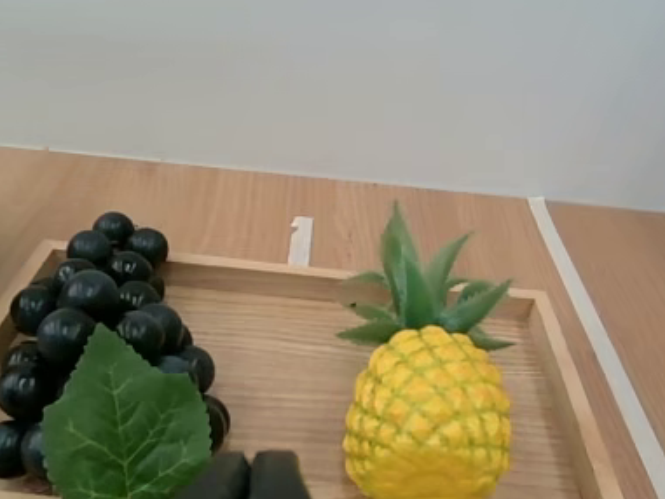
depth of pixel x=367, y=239 approximately 16.7 in
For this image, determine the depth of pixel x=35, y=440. approximately 8.7 in
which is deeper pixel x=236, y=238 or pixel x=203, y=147 pixel x=203, y=147
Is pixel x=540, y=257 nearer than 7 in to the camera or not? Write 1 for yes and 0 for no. 0
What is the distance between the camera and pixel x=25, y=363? approximately 9.3 in
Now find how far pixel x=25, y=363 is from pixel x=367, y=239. approximately 9.2 in
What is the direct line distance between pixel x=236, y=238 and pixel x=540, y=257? approximately 7.5 in
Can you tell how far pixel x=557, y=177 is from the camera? approximately 19.1 in
